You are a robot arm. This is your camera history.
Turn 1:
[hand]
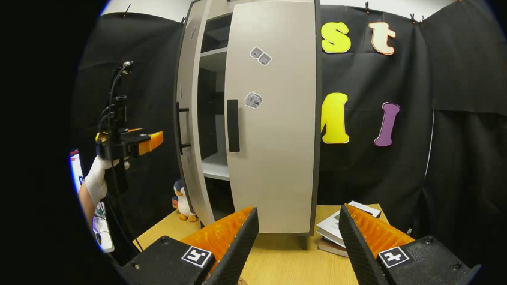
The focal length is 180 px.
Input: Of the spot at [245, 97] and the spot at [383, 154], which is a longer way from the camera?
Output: The spot at [383, 154]
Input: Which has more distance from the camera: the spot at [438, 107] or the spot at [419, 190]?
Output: The spot at [419, 190]
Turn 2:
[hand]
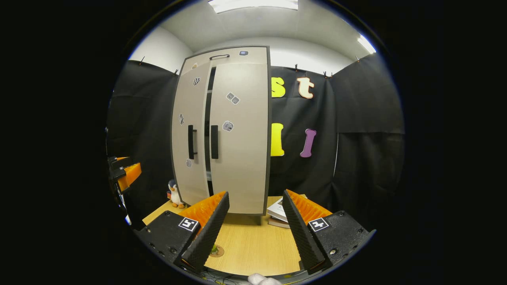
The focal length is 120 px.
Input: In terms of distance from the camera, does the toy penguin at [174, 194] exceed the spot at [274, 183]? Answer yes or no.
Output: No
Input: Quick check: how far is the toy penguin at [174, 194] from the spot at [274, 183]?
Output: 89.8 cm
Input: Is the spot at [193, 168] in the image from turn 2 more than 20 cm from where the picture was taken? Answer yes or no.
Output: Yes
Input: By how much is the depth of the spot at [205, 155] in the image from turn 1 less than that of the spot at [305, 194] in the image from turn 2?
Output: 24.9 cm
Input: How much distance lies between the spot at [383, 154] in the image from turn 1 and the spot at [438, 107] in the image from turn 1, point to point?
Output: 52.1 cm
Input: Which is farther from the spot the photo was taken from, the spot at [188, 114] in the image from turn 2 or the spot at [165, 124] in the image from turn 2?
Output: The spot at [165, 124] in the image from turn 2
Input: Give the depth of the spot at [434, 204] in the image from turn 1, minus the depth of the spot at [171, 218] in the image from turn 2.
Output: 54.1 cm
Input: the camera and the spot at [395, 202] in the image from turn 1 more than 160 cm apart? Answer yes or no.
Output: No
